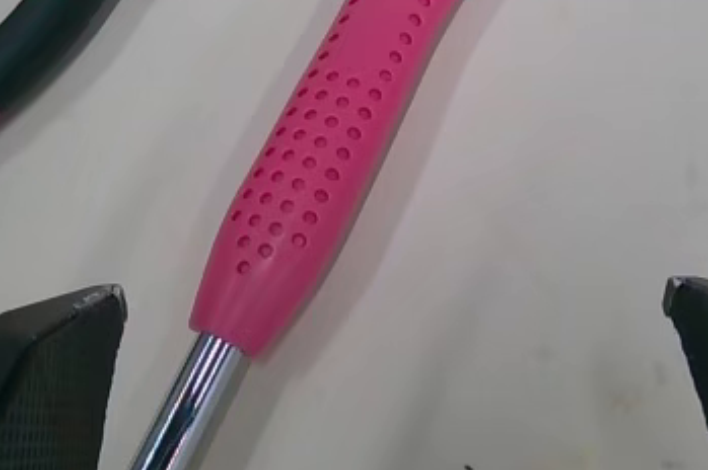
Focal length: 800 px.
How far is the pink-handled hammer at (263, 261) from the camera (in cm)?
14.9
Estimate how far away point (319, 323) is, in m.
0.150
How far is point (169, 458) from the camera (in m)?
0.140
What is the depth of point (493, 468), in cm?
13.7
